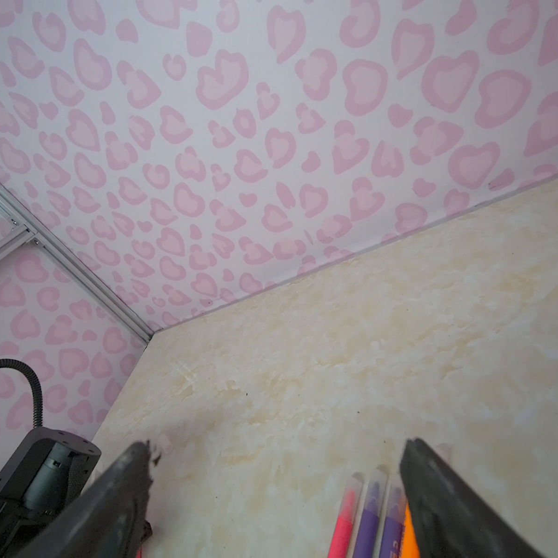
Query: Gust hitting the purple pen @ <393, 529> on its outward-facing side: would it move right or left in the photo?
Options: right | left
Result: left
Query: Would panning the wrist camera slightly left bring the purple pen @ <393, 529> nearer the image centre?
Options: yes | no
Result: no
